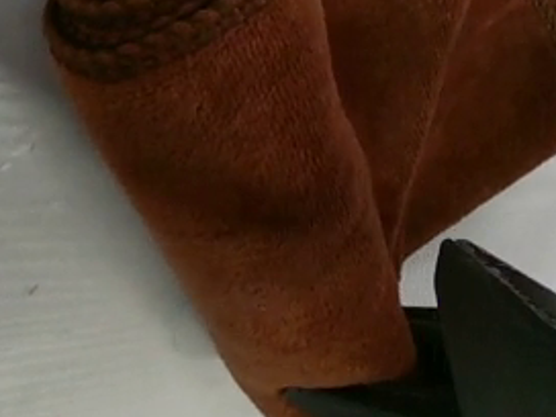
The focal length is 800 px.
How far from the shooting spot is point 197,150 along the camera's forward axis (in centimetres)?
15.5

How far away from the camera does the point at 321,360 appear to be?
196mm

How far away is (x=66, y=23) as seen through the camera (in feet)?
0.49

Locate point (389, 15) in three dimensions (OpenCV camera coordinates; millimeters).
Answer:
(28, -49, 197)

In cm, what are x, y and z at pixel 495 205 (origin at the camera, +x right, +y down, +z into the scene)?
(8.7, -0.2, 32.2)

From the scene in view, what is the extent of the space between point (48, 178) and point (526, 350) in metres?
0.12

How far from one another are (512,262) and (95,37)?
25.4 centimetres

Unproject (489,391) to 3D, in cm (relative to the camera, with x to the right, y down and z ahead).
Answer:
(3.2, 2.8, 12.5)

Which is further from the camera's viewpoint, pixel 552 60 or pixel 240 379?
pixel 552 60

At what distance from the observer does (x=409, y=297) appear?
0.31 metres

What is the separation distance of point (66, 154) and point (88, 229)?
0.94 inches

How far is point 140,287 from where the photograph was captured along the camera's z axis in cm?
22.2

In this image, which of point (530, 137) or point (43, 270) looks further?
point (530, 137)

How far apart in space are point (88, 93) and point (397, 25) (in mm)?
87

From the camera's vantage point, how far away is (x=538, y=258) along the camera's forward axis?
1.206 feet

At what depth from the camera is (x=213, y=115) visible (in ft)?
0.49

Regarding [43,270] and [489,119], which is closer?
[43,270]

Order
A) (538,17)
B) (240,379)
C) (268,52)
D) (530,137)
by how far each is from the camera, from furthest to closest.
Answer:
(530,137) > (538,17) > (240,379) > (268,52)

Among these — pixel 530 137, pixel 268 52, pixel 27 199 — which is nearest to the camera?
pixel 268 52

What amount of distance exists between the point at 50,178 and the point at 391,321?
88 millimetres

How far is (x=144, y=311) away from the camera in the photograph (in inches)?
8.99

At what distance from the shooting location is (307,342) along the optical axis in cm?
19.1
